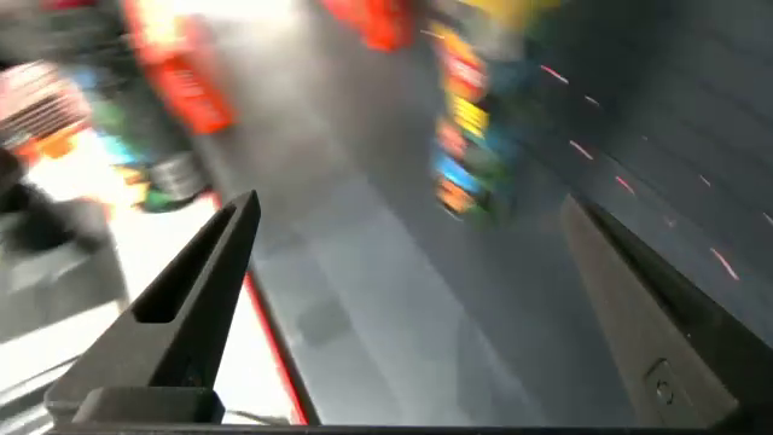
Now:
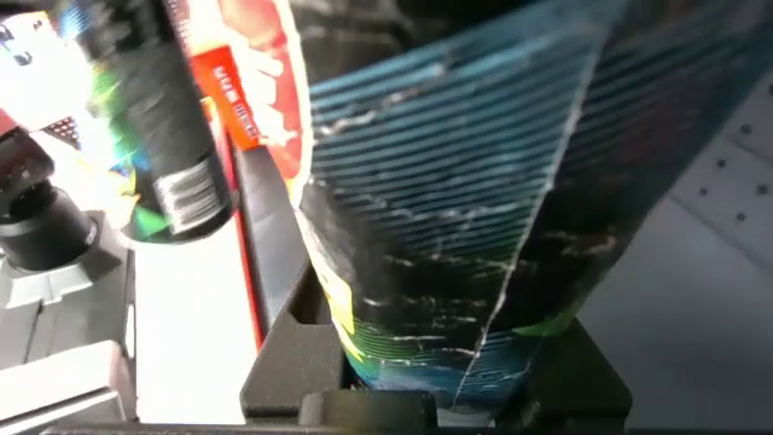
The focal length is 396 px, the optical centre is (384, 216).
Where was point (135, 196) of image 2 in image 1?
[146, 182]
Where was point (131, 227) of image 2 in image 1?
[145, 203]
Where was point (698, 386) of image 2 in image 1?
[526, 257]
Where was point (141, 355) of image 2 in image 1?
hidden
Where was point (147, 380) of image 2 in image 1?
hidden
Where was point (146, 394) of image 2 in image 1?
hidden
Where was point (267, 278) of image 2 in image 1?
hidden
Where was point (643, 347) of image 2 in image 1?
[496, 239]
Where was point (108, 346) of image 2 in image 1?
[112, 309]
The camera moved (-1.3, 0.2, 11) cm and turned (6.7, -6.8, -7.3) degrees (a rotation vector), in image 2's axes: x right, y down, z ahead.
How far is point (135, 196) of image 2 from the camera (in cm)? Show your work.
Same point in image 1: (146, 182)
Lens distortion: small
Without the rotation = (146, 182) rotated by (-6.7, 6.8, 7.3) degrees = (210, 204)
Disparity in x = 210 - 135 = 75 px
Pixels from centre = 210 - 384 = -174 px
Depth = (focal length * move right - pixels from centre * move ahead) / disparity = (396 * (-1.3) - (-174) * 11) / 75 = (-514.8 - (-1914)) / 75 = 1399.2 / 75 = 18.7 cm
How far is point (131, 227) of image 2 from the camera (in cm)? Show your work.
Same point in image 1: (145, 203)
Lens distortion: small
Without the rotation = (145, 203) rotated by (-6.7, 6.8, 7.3) degrees = (206, 223)
Disparity in x = 206 - 131 = 75 px
Pixels from centre = 206 - 384 = -178 px
Depth = (focal length * move right - pixels from centre * move ahead) / disparity = (396 * (-1.3) - (-178) * 11) / 75 = (-514.8 - (-1958)) / 75 = 1443.2 / 75 = 19.2 cm
